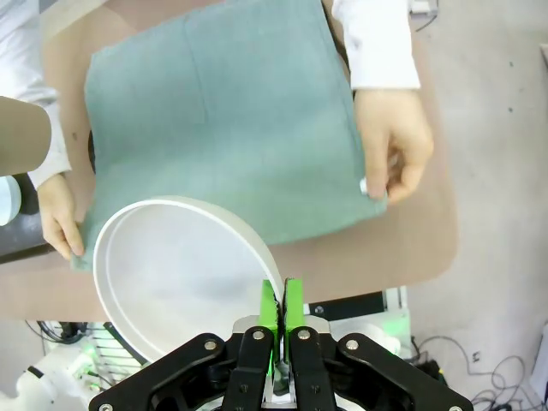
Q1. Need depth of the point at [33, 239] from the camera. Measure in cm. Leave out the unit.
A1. 59.1

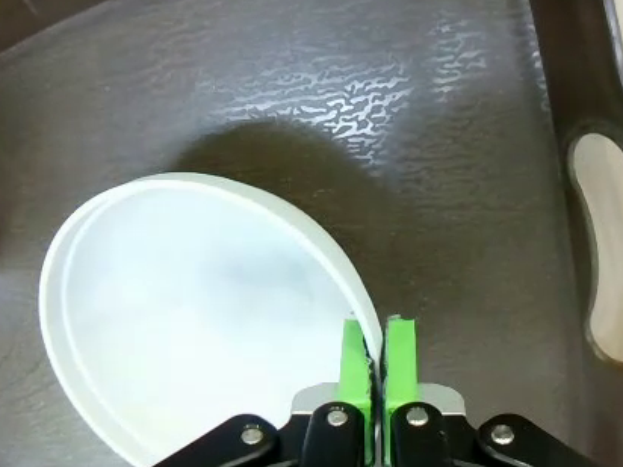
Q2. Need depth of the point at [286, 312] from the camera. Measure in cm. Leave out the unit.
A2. 17.5

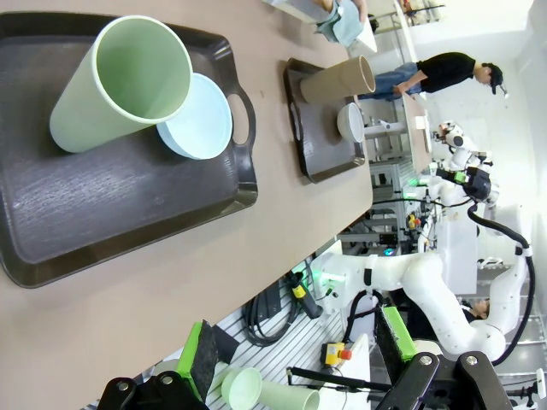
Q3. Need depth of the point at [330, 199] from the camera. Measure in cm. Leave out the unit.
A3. 79.4

